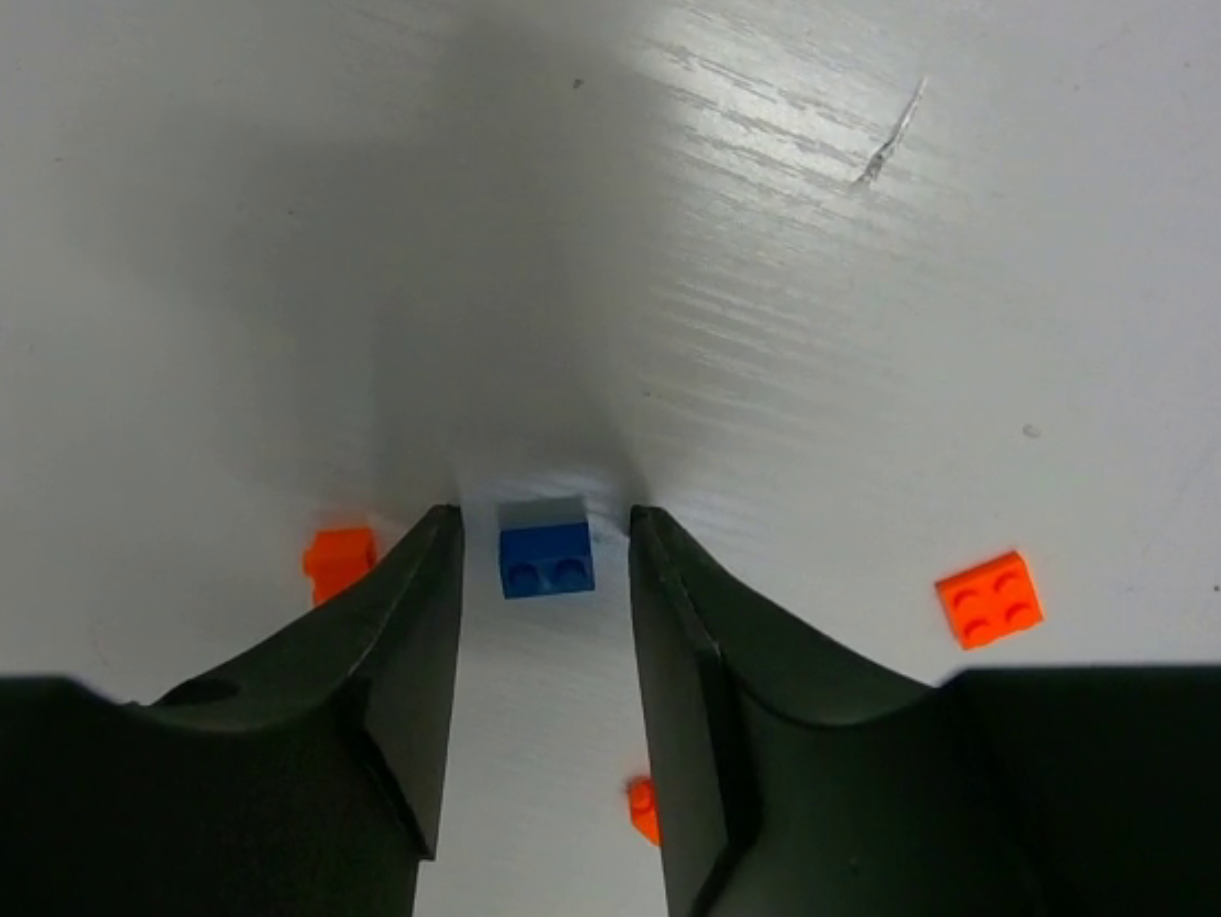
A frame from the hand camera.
Operator: Someone named the side of the blue brick at (547,563) that the small orange brick at (992,598) is on and got it right. Which side did they name, left or right? Return JSON.
Robot: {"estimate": "right"}
Operator: Nudge the blue brick at (547,563) a little leftward in the picture: are the small orange brick at (992,598) and the blue brick at (547,563) then closer together or further apart? Return JSON.
Robot: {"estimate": "further apart"}
